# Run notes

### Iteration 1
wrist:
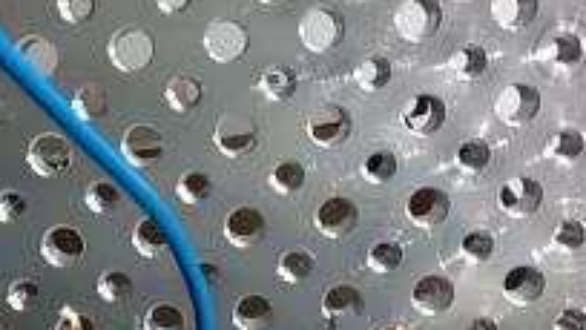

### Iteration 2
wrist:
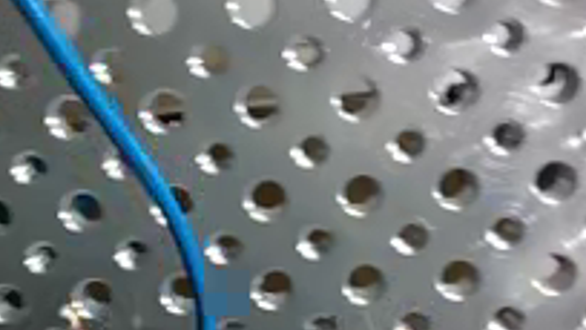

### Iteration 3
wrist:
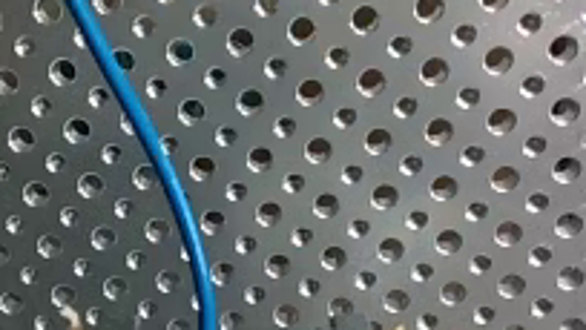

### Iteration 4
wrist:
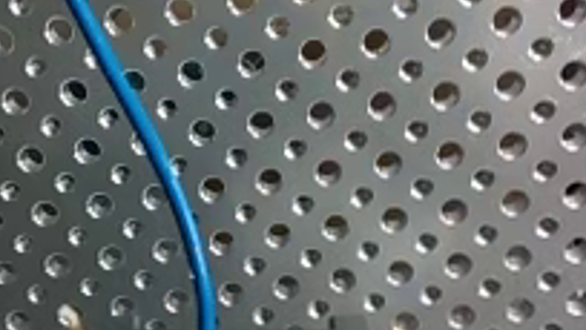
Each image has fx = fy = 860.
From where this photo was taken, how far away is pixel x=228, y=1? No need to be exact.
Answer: approximately 28 cm
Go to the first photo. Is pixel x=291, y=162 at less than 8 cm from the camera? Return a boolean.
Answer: false
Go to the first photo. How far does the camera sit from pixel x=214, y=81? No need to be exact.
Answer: approximately 18 cm
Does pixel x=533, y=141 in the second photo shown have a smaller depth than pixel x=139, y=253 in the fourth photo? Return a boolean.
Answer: true
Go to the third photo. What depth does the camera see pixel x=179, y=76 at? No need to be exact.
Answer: approximately 29 cm
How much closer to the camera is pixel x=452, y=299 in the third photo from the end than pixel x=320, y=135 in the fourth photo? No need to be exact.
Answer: 10 cm
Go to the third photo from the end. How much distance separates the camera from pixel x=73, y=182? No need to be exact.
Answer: approximately 18 cm
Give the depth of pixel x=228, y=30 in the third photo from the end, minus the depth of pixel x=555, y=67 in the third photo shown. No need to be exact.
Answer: -11 cm
